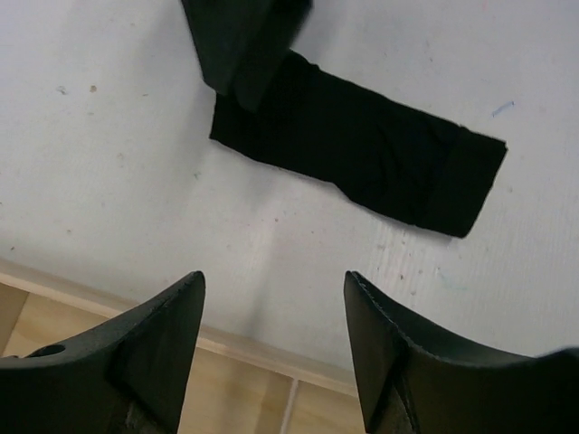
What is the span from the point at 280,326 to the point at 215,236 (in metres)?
0.089

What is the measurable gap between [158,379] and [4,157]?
308 millimetres

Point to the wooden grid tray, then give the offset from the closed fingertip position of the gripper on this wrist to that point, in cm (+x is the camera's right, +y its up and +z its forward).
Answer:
(244,379), offset (-3.0, -9.5, 11.5)

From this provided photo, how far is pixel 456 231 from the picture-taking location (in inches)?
11.53

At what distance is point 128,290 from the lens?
0.908 feet

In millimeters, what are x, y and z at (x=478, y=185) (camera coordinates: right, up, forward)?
(156, 29, 299)

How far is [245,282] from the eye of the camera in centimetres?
27.9

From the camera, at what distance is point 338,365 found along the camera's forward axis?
0.269m

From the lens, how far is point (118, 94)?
1.020ft

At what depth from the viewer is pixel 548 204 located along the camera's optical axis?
30.2cm

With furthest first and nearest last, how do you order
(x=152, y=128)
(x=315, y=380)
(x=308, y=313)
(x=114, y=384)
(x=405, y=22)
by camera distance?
1. (x=405, y=22)
2. (x=152, y=128)
3. (x=308, y=313)
4. (x=315, y=380)
5. (x=114, y=384)

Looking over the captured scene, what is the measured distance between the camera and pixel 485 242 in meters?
0.294

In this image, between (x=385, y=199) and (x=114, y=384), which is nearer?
(x=114, y=384)

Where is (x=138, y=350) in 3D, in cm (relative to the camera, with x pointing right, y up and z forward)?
(-3.7, -3.1, 8.2)

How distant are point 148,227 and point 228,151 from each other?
91 mm

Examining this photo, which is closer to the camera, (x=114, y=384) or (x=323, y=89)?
(x=114, y=384)

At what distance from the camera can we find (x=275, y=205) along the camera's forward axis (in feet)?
0.959

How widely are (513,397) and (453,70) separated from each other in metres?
0.345
